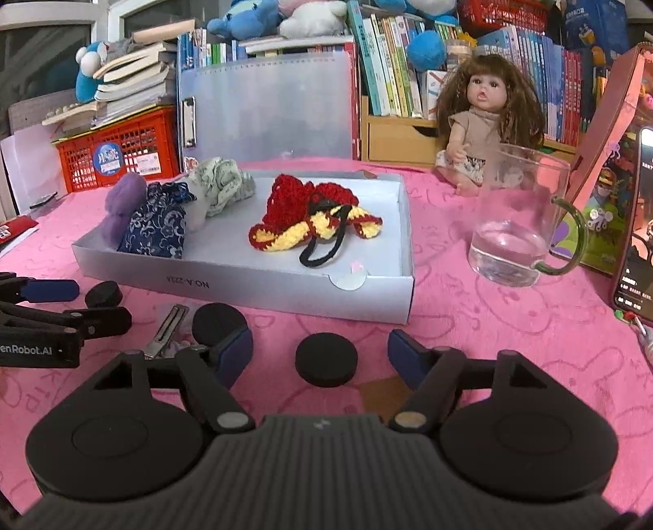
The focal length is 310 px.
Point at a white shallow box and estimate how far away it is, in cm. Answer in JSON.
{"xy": [220, 267], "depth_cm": 18.3}
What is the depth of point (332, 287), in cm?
17.3
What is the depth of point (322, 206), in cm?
26.2
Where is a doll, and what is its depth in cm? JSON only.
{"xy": [488, 104], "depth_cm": 37.0}
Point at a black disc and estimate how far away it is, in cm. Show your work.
Position in the image: (325, 357)
Edges: (295, 360), (357, 360)
Size in pixels = 357 - 295 = 62 px
Physical size ~ 3.2 cm
Depth = focal length * physical size / size in pixels = 310 * 3.2 / 62 = 16.0 cm
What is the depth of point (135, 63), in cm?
42.2
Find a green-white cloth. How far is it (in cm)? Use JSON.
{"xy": [225, 184], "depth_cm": 33.0}
